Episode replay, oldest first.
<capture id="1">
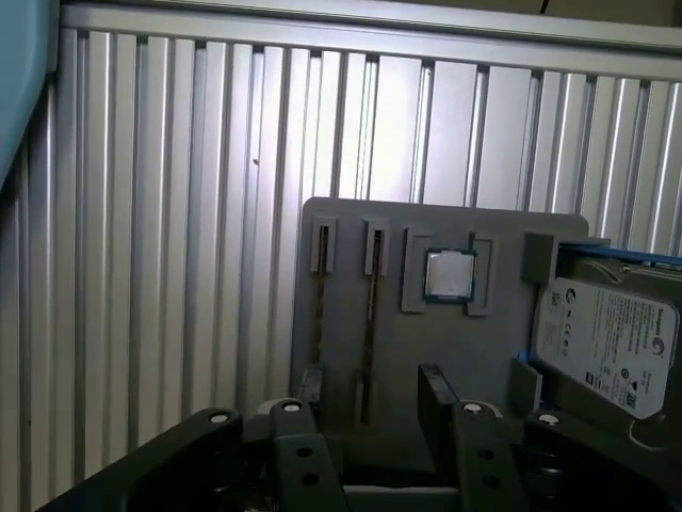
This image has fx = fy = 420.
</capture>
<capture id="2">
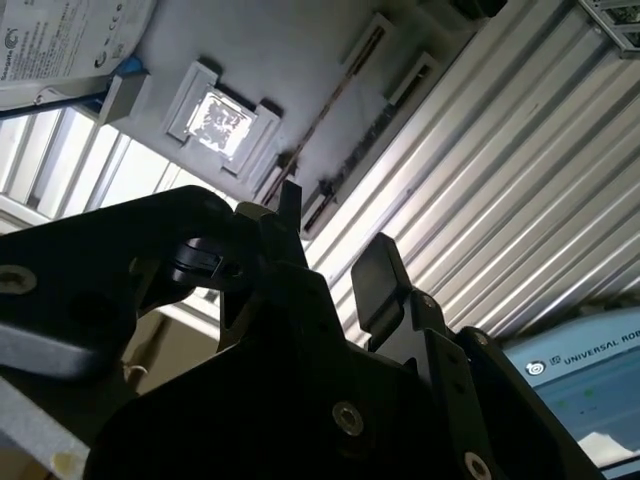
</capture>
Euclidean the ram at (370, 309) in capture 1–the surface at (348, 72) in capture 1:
16.7 centimetres
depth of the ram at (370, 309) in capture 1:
29.5 centimetres
